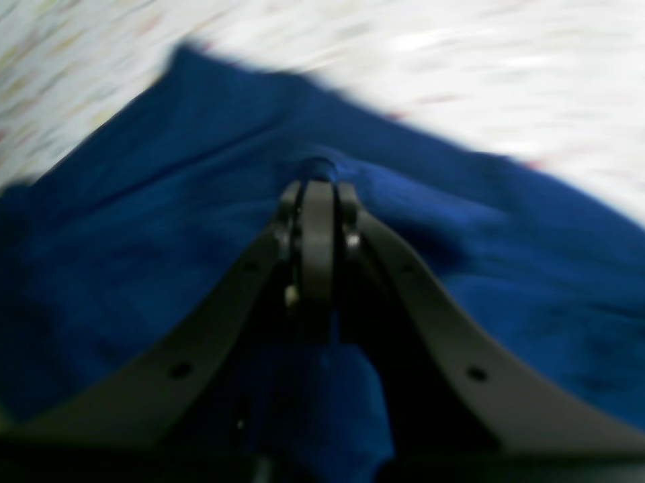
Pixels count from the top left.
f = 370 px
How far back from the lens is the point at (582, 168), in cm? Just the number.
21.8
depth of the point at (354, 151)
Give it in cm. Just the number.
25.1
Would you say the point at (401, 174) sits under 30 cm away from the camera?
yes
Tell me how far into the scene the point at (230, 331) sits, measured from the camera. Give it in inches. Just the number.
2.6
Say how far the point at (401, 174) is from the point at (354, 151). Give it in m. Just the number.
0.036
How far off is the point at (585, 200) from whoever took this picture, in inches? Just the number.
8.4
